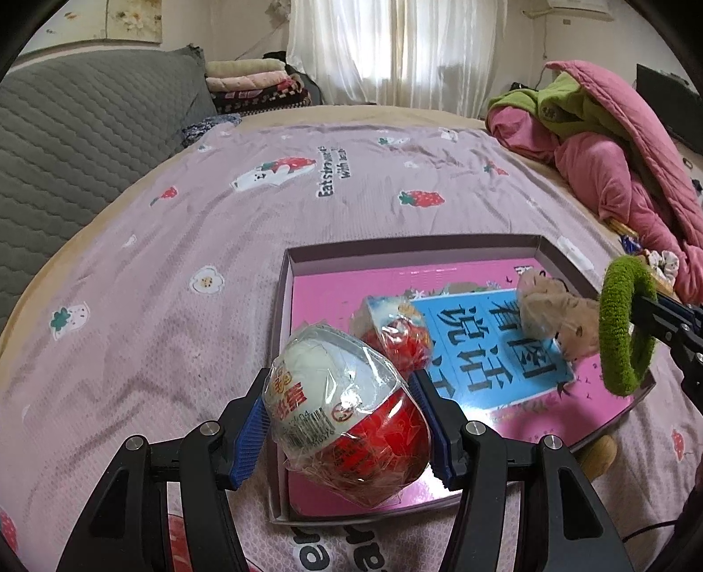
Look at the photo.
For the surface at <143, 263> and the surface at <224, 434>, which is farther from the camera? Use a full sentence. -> Checking the surface at <143, 263> against the surface at <224, 434>, the farther from the camera turns out to be the surface at <143, 263>.
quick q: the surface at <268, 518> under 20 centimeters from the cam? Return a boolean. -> true
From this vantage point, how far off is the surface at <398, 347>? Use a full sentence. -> The surface at <398, 347> has a depth from the camera of 14.6 centimeters.
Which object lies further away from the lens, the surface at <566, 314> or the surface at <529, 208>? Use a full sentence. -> Between the surface at <566, 314> and the surface at <529, 208>, the more distant from the lens is the surface at <529, 208>.
